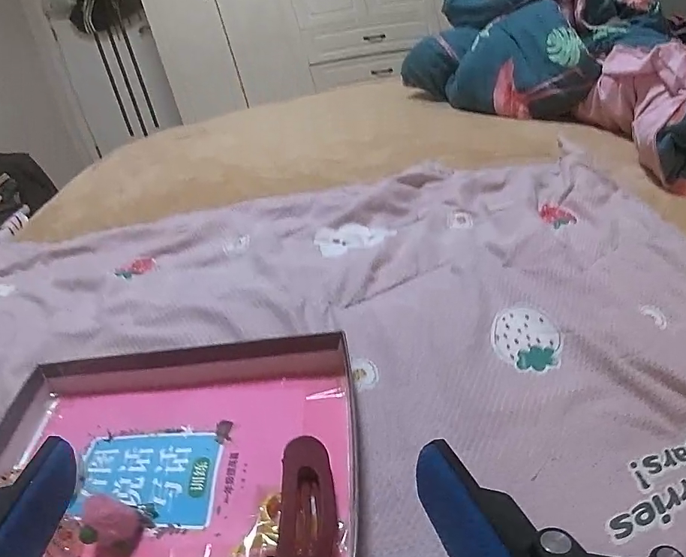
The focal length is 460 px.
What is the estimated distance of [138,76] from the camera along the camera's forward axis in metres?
2.808

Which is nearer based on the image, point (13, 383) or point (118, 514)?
point (118, 514)

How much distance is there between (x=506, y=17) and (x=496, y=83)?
20.2 centimetres

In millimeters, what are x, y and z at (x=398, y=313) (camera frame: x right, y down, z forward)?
(52, 31, 421)

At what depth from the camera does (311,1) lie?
2219 mm

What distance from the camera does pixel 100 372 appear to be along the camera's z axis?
380 millimetres

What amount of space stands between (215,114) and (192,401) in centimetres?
244.9

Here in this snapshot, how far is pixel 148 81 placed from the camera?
9.309 ft

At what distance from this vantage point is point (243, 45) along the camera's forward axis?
2311 mm

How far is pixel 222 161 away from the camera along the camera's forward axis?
3.401 ft

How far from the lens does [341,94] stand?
1518 mm

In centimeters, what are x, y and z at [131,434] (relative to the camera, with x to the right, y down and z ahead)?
(-17.1, 12.8, 33.5)

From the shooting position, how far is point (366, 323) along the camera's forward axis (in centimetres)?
41.5

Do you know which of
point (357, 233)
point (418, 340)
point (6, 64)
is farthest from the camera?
point (6, 64)

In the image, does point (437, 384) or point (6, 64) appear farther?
point (6, 64)

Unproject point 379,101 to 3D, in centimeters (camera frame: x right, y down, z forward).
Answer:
(12.8, -53.6, 133.6)

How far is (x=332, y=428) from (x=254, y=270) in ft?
0.793

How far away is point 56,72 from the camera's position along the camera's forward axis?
263.8 cm

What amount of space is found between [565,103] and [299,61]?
1842 millimetres

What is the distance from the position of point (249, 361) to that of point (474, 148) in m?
0.657

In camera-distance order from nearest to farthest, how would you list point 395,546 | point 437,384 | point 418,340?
point 395,546 → point 437,384 → point 418,340

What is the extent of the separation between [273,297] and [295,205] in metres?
0.223

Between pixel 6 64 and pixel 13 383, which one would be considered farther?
pixel 6 64
